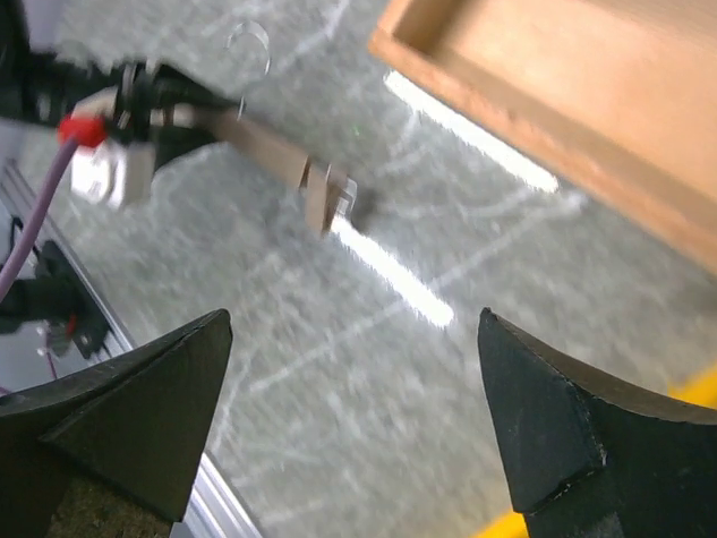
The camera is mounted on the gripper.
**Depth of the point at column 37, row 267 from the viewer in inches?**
26.9 in

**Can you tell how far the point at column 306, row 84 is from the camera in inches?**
16.5 in

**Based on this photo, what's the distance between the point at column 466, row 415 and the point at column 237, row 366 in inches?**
9.9 in

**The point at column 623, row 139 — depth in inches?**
11.1 in

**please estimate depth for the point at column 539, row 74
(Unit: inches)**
12.0 in

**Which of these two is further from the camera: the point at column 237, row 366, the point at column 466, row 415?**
The point at column 237, row 366

